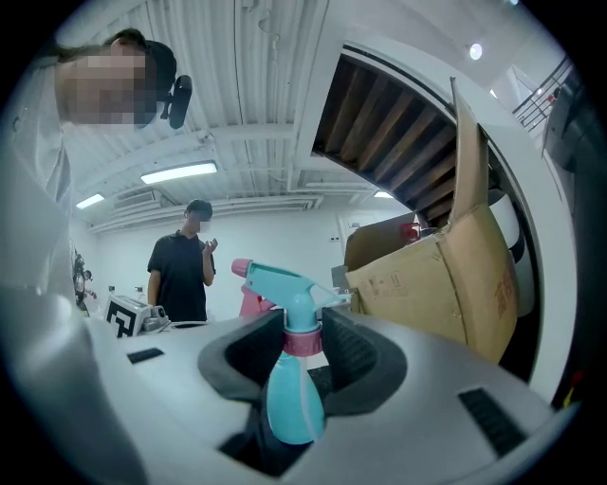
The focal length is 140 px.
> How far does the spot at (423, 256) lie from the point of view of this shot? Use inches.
9.6 in
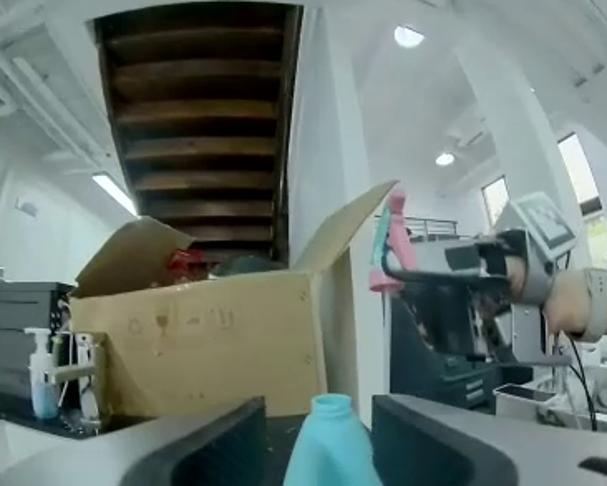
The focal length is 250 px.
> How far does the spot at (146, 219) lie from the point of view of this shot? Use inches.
19.9 in
